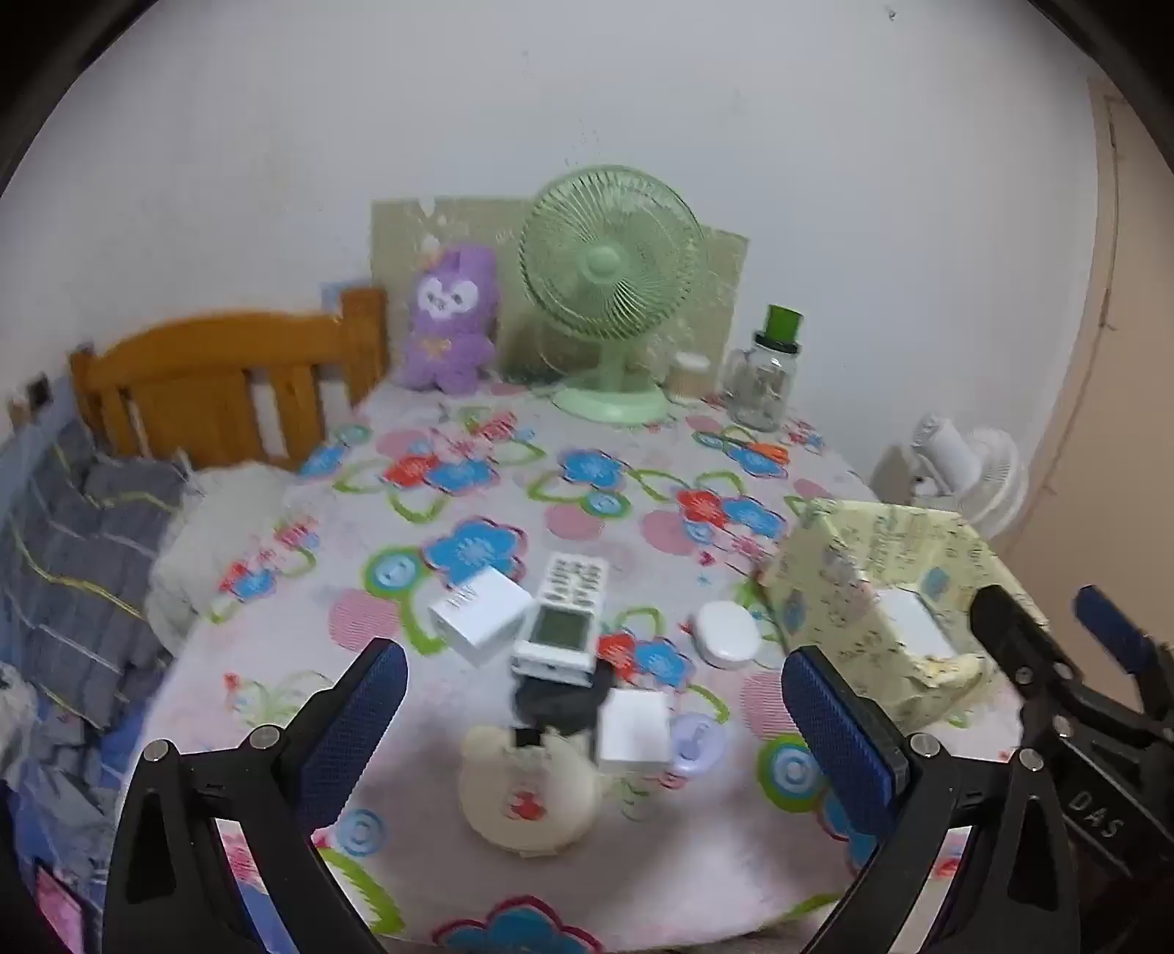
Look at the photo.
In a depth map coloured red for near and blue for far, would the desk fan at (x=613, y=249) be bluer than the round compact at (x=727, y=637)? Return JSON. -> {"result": "yes"}
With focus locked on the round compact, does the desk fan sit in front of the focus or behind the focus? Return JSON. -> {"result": "behind the focus"}
